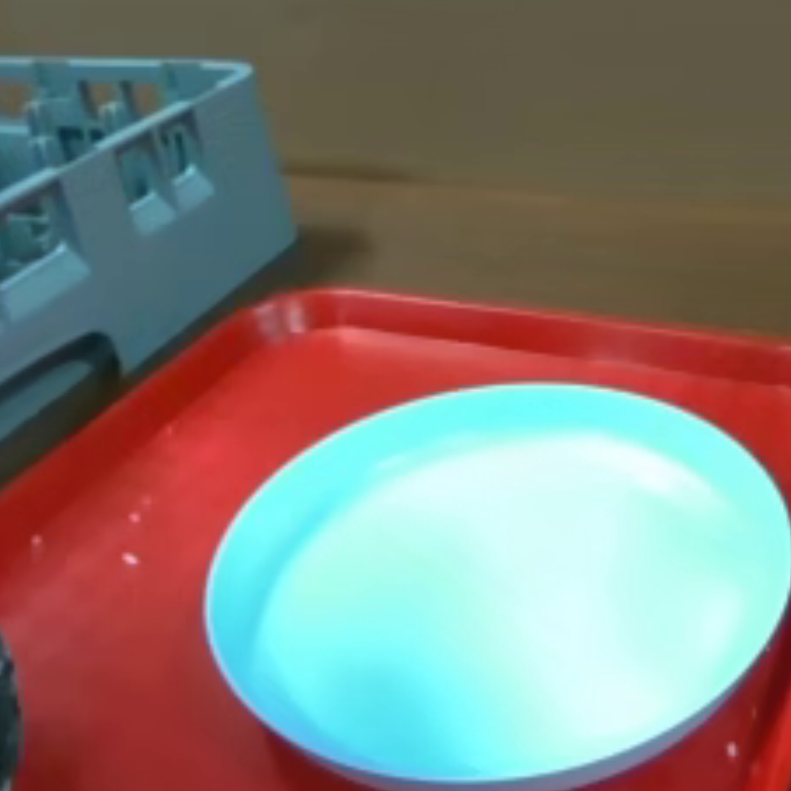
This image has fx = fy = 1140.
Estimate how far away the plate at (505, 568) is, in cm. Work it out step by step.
Real size ≈ 18.0 cm
Edges: (208, 593), (789, 593)
Size in the image = 789 - 208 = 581 px
Depth = focal length · real size / size in the image = 1140 · 18.0 / 581 = 35.3 cm
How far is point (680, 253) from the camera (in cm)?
59.2
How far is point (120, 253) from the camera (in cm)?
51.6
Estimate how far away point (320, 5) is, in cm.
68.4
